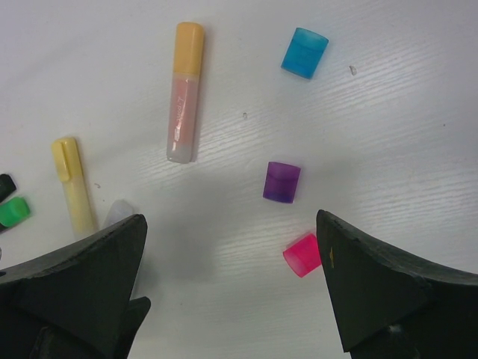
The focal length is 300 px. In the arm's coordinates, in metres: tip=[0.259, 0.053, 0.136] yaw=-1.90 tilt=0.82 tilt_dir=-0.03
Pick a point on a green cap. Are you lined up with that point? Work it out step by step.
Green cap: at (16, 209)
Spot straight below the gripper: (270, 192)
Offset right in the image ≈ -0.295 m
Offset up in the image ≈ -0.029 m
Image right, in the arm's axes = (cos(yaw), sin(yaw)) = (cos(-1.90), sin(-1.90)) = (-0.323, -0.946)
Image up, in the arm's axes = (-sin(yaw), cos(yaw)) = (0.946, -0.323)
Move = offset right × image right + offset up × image up = -0.295 × (-0.323, -0.946) + (-0.029) × (0.946, -0.323) = (0.068, 0.288) m
Goal = tip + move = (0.259, 0.053) + (0.068, 0.288) = (0.327, 0.341) m
Length of the move = √(0.068² + 0.288²) = 0.296 m
Lined up (within 0.02 m)? 0.296 ≥ 0.02, so no
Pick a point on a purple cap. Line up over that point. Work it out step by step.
Purple cap: at (282, 176)
Spot straight below the gripper: (270, 192)
Offset right in the image ≈ 0.009 m
Offset up in the image ≈ 0.014 m
Image right, in the arm's axes = (cos(yaw), sin(yaw)) = (cos(-1.90), sin(-1.90)) = (-0.323, -0.946)
Image up, in the arm's axes = (-sin(yaw), cos(yaw)) = (0.946, -0.323)
Move = offset right × image right + offset up × image up = 0.009 × (-0.323, -0.946) + 0.014 × (0.946, -0.323) = (0.010, -0.013) m
Goal = tip + move = (0.259, 0.053) + (0.010, -0.013) = (0.269, 0.040) m
Length of the move = √(0.010² + (-0.013)²) = 0.016 m
Lined up before the move (within 0.02 m)? 0.016 < 0.02, so yes
